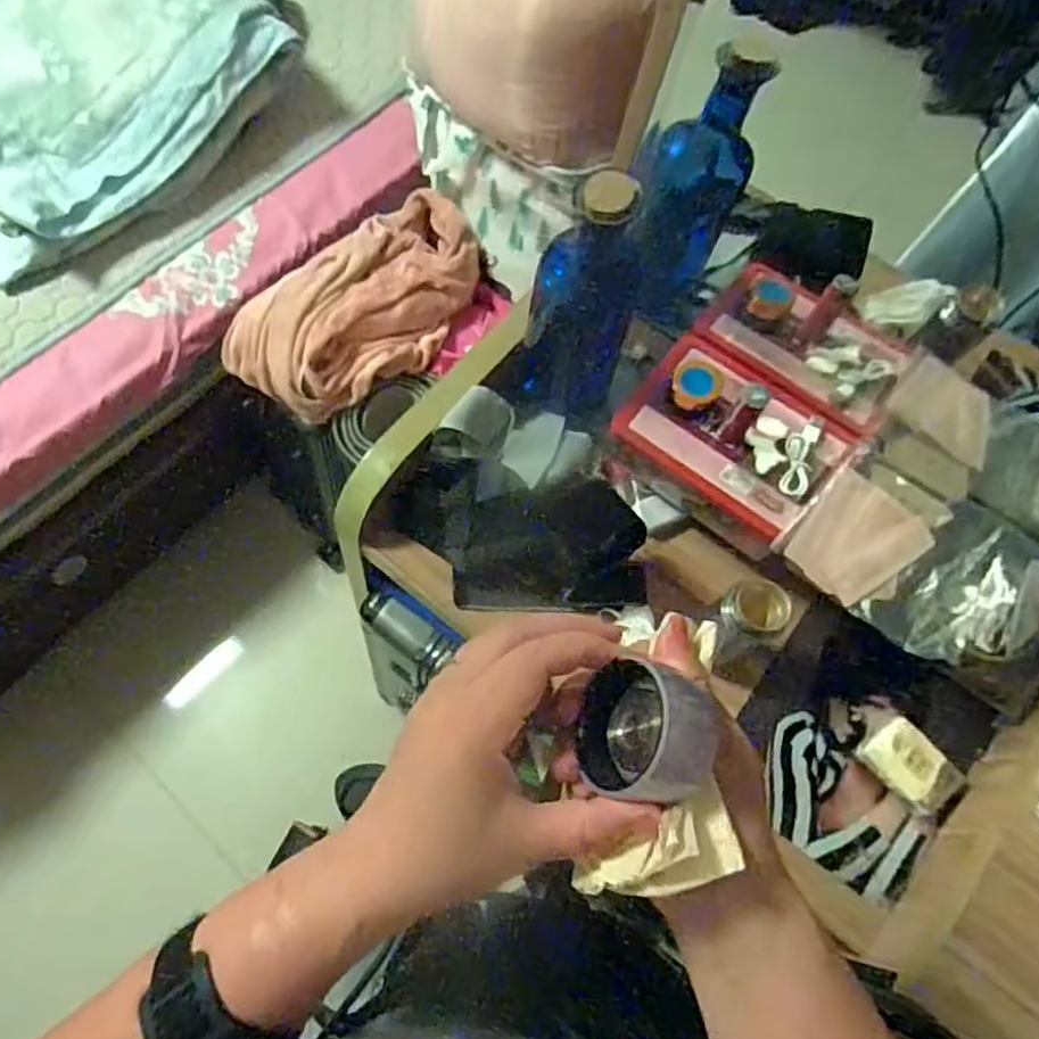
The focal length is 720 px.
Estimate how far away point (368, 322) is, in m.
0.899
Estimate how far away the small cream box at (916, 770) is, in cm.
67.6
